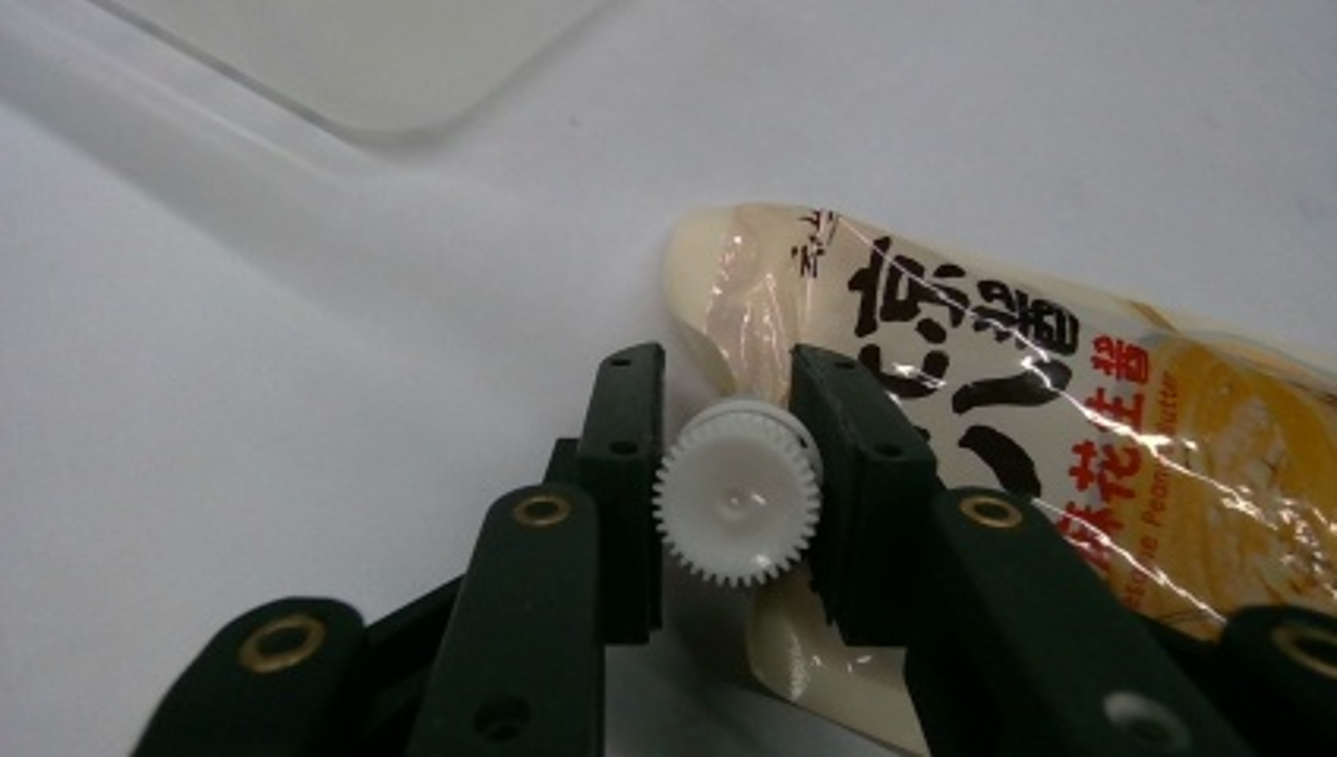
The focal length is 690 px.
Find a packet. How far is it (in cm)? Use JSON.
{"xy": [1010, 395], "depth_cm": 10.6}
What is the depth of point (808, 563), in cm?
8.8
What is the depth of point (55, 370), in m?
0.112
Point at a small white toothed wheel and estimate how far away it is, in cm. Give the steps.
Position in the image: (736, 493)
Endpoints: (659, 475), (816, 507)
Apparent size = sqrt((816 - 659)^2 + (507 - 475)^2) = 160 px
Actual size: about 1.9 cm
Distance from the camera = focal length * actual size / apparent size = 690 * 1.9 / 160 = 8.2 cm
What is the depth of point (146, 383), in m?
0.112
